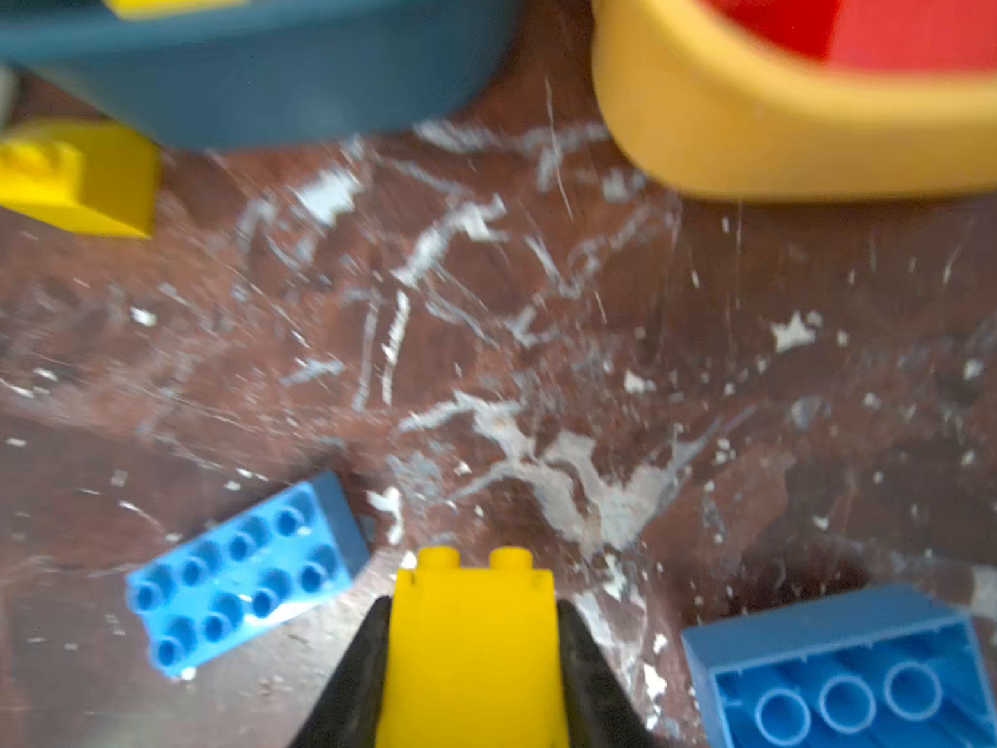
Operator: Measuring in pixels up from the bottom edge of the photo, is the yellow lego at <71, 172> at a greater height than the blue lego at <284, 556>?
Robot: yes
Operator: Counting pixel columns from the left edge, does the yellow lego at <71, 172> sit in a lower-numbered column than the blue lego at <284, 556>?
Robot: yes
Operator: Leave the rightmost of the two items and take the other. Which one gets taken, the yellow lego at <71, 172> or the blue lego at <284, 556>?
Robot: the yellow lego
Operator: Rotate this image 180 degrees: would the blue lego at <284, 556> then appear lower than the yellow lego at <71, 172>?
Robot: no
